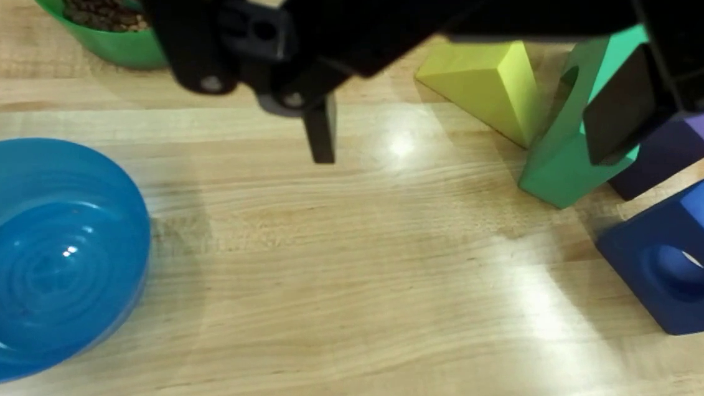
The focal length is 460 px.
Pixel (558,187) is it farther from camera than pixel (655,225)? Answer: Yes.
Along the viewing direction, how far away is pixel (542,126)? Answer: Pixel (542,126) sits about 41.6 cm away.
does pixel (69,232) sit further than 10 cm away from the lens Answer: Yes.
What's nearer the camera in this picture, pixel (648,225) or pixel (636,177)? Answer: Closer: pixel (648,225)
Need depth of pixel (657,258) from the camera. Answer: 34.4 cm.
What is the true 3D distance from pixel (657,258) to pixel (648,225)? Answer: Looks like 3.9 cm.
